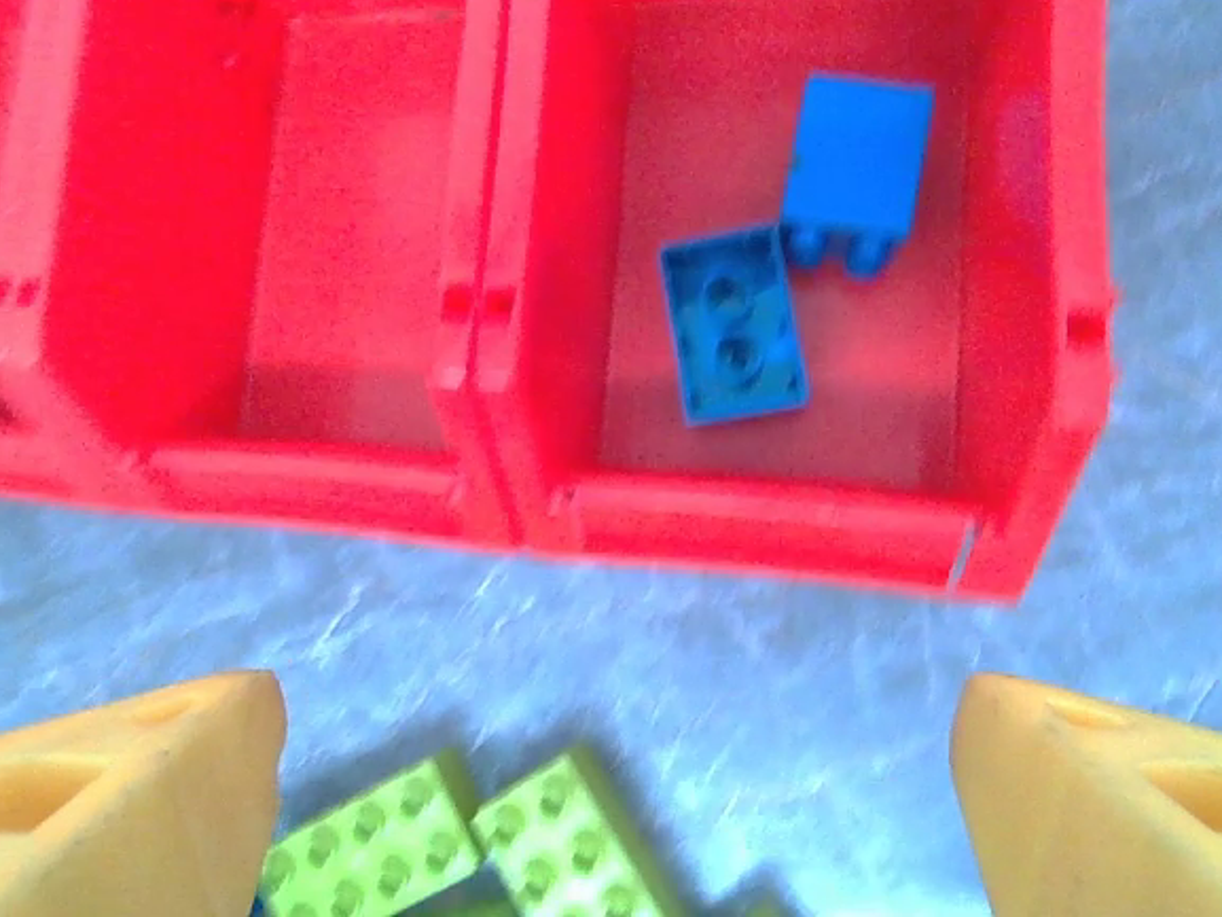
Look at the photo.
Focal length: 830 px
### After mirroring the image left-to-right, which would appear higher, the blue lego at <740, 356> or the partly cropped lime green brick at <394, 843>?
the blue lego

### Reading the image from right to left, which do you come to first, the partly cropped lime green brick at <394, 843> or the blue lego at <740, 356>?
the blue lego

### Counting sideways only, which of the blue lego at <740, 356> or the partly cropped lime green brick at <394, 843> sits farther from the right side of the frame?
the partly cropped lime green brick

